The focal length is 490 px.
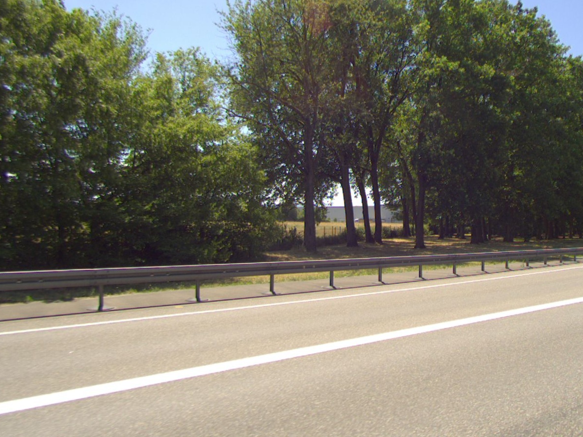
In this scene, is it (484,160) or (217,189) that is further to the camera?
(484,160)

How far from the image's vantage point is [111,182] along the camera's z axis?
624 inches

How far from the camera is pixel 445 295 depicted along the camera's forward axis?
35.9 ft

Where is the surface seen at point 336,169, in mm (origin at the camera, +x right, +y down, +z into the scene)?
(3350, -3454, 35616)

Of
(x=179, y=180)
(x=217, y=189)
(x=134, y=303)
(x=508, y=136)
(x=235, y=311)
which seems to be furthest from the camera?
(x=508, y=136)

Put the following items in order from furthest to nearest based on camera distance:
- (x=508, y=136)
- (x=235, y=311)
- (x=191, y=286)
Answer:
(x=508, y=136)
(x=191, y=286)
(x=235, y=311)

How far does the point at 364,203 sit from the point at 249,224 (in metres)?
25.0

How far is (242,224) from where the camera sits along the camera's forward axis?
23581mm

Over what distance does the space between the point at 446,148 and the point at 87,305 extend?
2636 cm

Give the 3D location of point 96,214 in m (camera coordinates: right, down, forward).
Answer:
(-5.85, -0.09, 15.67)

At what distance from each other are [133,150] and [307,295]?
12623 mm

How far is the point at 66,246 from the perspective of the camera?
16.2 metres

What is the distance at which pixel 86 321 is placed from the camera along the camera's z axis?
8.40 meters

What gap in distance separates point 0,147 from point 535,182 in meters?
42.0

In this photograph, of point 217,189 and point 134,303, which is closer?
point 134,303

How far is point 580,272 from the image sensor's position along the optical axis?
54.9 feet

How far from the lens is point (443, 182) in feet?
115

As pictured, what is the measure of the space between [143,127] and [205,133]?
2.15 meters

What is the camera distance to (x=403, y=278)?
600 inches

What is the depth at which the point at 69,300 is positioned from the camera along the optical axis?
35.8ft

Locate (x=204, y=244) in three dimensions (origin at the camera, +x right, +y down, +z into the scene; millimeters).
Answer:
(-3415, 994, 20071)

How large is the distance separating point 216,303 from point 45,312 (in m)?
3.07

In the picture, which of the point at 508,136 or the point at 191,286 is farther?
the point at 508,136
